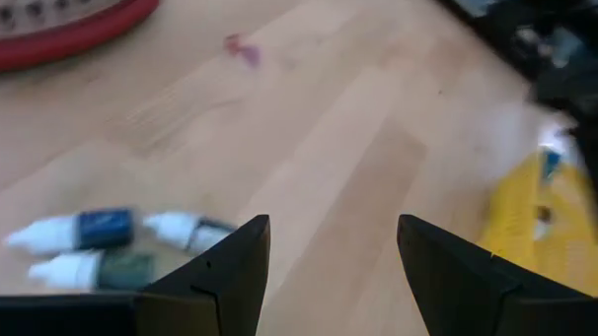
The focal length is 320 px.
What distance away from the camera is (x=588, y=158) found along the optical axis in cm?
20.7

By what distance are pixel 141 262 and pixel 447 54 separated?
1.351 feet

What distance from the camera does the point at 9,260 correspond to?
14.7 centimetres

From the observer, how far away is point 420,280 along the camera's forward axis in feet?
0.293

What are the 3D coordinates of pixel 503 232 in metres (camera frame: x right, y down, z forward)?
(0.163, 0.051, 0.249)

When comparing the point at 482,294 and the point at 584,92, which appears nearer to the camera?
the point at 482,294

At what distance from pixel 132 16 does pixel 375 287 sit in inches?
9.45

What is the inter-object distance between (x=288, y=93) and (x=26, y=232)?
0.188m

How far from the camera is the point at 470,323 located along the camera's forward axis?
6.8 centimetres

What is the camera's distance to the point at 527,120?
0.410m

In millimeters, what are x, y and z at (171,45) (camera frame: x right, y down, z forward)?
(-95, -91, 238)

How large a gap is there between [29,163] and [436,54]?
0.408 metres

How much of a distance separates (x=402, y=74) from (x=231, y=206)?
9.56 inches

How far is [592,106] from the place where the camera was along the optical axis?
0.190m

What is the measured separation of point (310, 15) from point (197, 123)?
18.3 cm

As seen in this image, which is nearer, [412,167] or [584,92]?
[584,92]

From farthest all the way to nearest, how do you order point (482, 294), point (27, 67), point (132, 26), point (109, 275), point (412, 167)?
1. point (412, 167)
2. point (132, 26)
3. point (27, 67)
4. point (109, 275)
5. point (482, 294)

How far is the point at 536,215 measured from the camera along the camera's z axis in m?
0.224

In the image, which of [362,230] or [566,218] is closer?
[362,230]

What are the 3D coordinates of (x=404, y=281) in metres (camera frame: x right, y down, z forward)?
(0.075, 0.080, 0.224)

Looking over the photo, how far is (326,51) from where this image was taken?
30.7cm

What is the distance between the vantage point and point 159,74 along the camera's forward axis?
223mm

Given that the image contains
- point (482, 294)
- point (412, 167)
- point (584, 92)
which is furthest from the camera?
point (412, 167)
